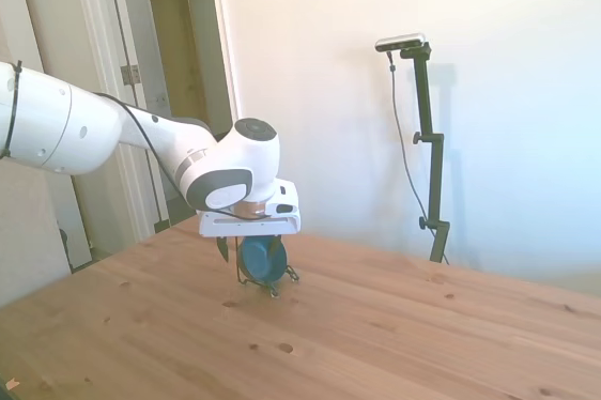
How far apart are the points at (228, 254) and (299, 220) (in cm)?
17.5
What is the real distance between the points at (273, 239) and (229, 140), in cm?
27.5
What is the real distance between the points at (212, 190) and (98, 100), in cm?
21.0
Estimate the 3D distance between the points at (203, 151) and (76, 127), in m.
0.225
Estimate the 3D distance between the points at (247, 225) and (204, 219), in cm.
8.3
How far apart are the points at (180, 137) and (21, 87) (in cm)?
28.6
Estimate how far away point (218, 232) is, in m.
0.813
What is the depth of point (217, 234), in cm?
81.7
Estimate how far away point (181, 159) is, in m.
0.674
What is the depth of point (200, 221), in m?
0.791
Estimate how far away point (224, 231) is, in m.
0.813
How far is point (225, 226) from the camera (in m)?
0.803
